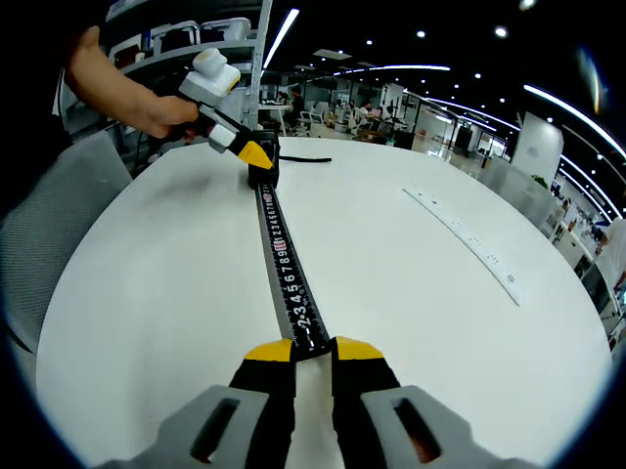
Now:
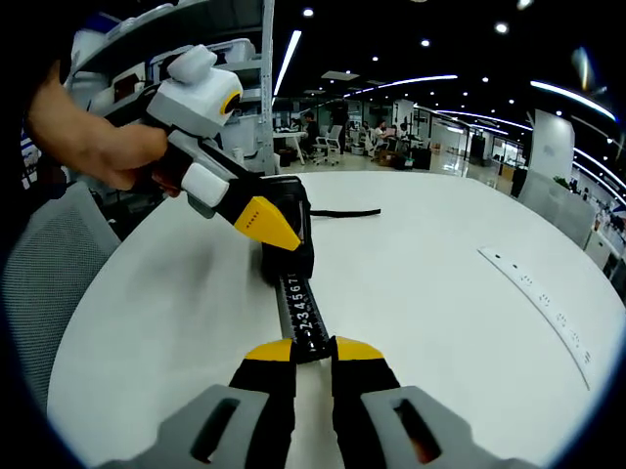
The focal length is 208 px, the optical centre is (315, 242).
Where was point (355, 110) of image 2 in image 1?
[344, 89]
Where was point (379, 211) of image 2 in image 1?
[330, 161]
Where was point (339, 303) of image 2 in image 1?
[289, 198]
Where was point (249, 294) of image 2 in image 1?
[236, 193]
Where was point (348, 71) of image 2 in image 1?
[341, 51]
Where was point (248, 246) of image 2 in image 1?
[236, 174]
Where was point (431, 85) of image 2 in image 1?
[423, 73]
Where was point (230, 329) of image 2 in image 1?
[223, 207]
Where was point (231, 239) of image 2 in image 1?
[224, 171]
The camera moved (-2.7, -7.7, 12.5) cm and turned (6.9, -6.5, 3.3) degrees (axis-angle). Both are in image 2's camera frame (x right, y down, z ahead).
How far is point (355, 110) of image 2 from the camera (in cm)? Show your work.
Match in image 1: (344, 89)
Lens distortion: too large to triangulate
Estimated depth ≈ 518.3 cm
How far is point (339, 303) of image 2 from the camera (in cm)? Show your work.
Match in image 1: (289, 198)
Lens distortion: small
With the camera's turn undone = (289, 198) rotated by (-6.9, 6.5, -3.3) degrees = (311, 225)
Disparity in y = 225 - 303 = -78 px
Pixels from centre = 225 - 242 = -17 px
Depth = (focal length · move down - pixels from centre · move ahead) / disparity = (208 · (-7.7) - (-17) · 12.5) / (-78) = (-1601.6 - (-212.5)) / (-78) = -1389.1 / (-78) = 17.8 cm
